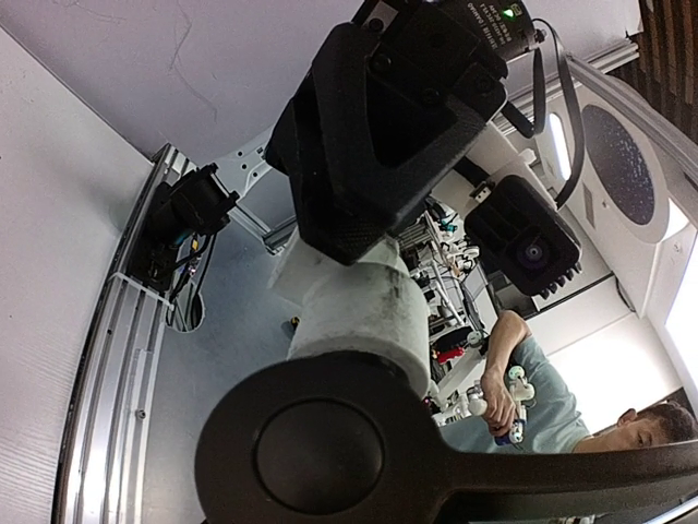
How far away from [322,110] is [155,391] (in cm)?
43.8

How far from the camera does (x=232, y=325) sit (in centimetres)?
59.4

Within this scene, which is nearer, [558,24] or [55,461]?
[55,461]

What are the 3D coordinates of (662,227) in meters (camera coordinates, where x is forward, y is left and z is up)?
(2.066, -2.442, 0.211)

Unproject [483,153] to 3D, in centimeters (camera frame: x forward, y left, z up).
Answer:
(16.1, -6.7, 4.8)

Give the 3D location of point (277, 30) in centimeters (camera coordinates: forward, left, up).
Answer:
(49.0, 9.5, 34.3)

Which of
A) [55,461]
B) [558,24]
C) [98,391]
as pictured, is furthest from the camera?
[558,24]

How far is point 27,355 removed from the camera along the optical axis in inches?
11.11

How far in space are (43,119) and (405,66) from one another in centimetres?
55.0

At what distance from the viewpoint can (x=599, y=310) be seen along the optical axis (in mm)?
3875

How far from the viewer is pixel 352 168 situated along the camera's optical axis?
8.0 cm

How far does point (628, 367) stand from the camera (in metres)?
3.332

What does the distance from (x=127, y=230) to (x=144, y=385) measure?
0.231 m

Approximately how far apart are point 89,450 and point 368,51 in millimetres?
420

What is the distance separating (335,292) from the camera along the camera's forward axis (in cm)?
9.4

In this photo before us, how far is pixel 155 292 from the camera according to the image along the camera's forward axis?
18.68 inches

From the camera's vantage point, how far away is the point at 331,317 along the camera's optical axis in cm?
8.6

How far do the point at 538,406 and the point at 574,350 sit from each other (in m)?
3.893

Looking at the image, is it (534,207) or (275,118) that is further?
(275,118)

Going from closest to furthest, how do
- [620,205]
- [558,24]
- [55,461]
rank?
[55,461] < [558,24] < [620,205]

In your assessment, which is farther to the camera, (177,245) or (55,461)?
(177,245)

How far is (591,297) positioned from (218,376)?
4910 millimetres

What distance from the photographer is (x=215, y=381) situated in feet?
1.646
